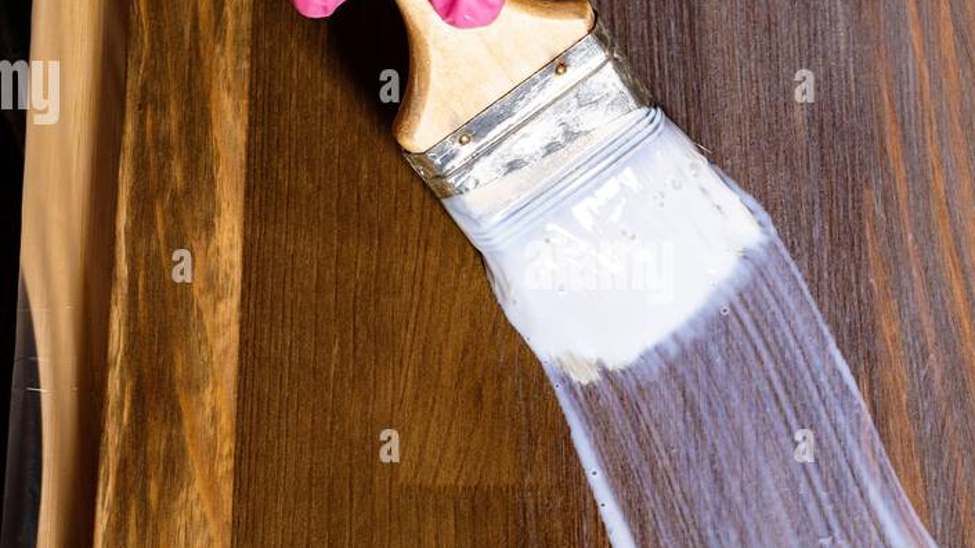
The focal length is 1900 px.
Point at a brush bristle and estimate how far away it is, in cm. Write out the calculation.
Location: (610, 247)
Endpoints: (494, 284), (740, 197)
Apparent size = √((740 - 494)² + (284 - 197)²) = 261 px
Real size ≈ 5.8 cm
Depth = focal length · real size / apparent size = 1900 · 5.8 / 261 = 42.2 cm
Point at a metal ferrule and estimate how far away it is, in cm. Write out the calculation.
Location: (537, 118)
Endpoints: (425, 183), (627, 64)
Apparent size = √((627 - 425)² + (183 - 64)²) = 234 px
Real size ≈ 5.1 cm
Depth = focal length · real size / apparent size = 1900 · 5.1 / 234 = 41.4 cm
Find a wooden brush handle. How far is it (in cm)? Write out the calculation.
Location: (469, 51)
Endpoints: (408, 71), (591, 7)
Apparent size = √((591 - 408)² + (71 - 7)²) = 194 px
Real size ≈ 4.1 cm
Depth = focal length · real size / apparent size = 1900 · 4.1 / 194 = 40.2 cm
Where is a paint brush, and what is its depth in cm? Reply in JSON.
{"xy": [566, 175], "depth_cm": 41.5}
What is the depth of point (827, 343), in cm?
41.7
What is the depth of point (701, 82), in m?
0.431
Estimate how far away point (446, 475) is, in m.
0.410
